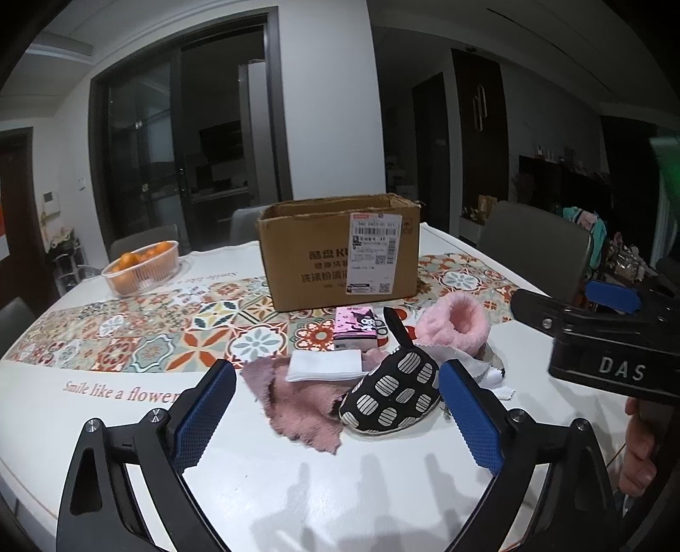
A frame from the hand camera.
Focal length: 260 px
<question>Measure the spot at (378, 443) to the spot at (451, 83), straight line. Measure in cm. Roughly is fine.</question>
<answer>307cm</answer>
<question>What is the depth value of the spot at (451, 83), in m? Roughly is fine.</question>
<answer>1.89m</answer>
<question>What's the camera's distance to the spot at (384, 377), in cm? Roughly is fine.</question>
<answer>18cm</answer>
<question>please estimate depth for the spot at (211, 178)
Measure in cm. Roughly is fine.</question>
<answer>325cm</answer>
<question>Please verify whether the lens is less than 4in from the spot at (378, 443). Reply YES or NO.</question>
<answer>NO</answer>
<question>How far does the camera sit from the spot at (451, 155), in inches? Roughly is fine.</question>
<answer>93in</answer>
